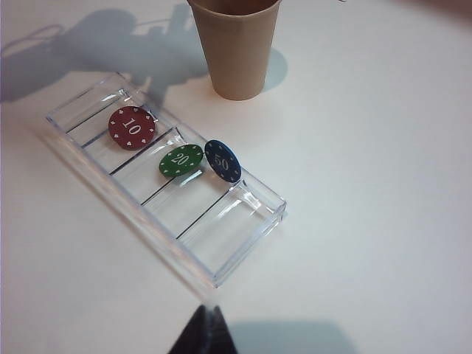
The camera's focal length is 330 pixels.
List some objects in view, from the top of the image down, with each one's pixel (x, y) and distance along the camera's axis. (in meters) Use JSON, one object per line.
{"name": "brown paper cup", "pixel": [236, 36], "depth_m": 0.263}
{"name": "red poker chip", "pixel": [131, 127], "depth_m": 0.295}
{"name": "green poker chip", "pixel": [181, 160], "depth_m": 0.275}
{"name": "blue poker chip", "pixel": [223, 161], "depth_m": 0.258}
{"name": "clear plastic tray", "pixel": [202, 223], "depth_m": 0.259}

